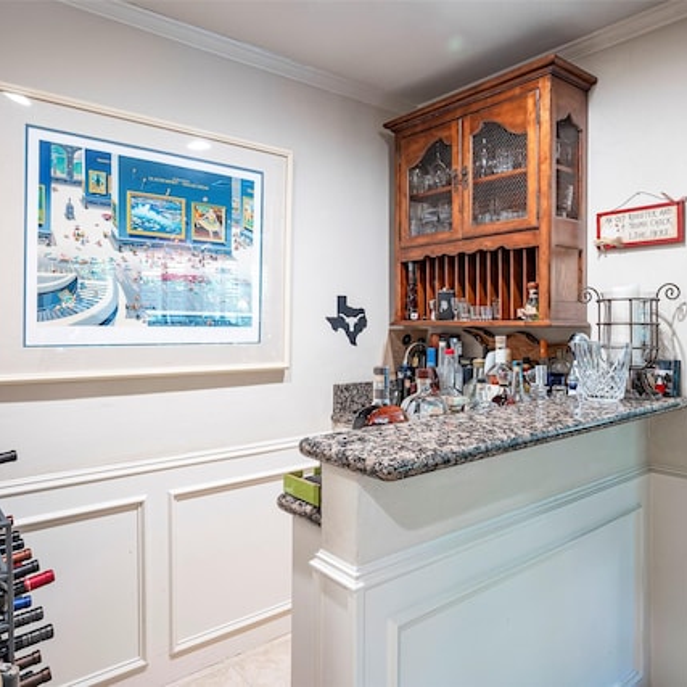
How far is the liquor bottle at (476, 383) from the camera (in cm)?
237.2
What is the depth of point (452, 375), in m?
2.604
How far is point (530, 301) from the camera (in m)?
2.172
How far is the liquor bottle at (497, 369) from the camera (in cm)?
228.1
